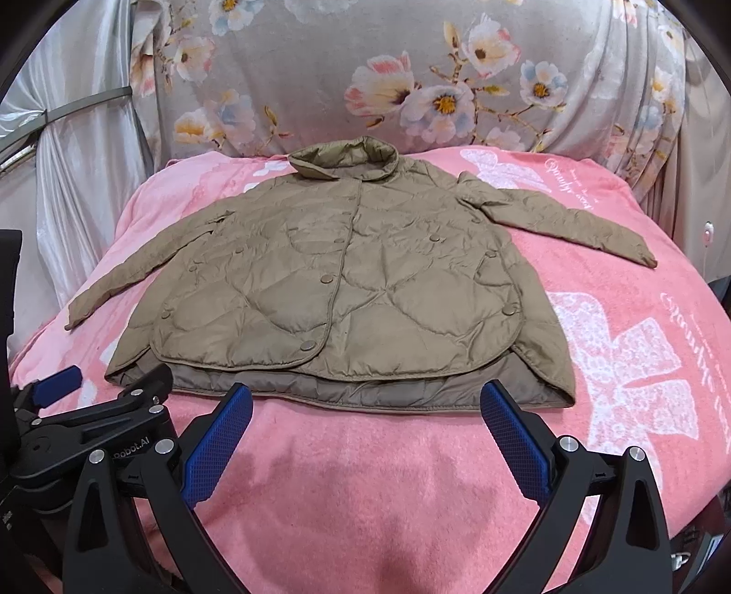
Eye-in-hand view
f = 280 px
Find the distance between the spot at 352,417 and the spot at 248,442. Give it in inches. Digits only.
3.4
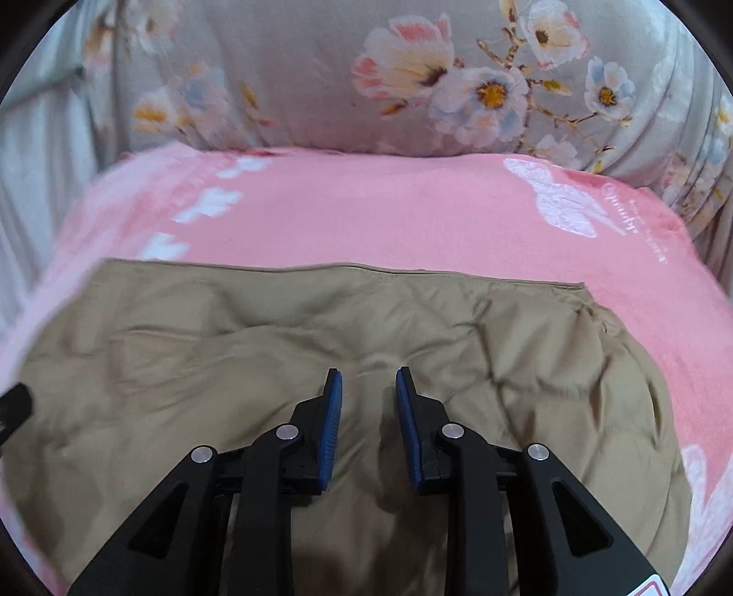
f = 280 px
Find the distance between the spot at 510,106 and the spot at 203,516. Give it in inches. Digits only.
26.0
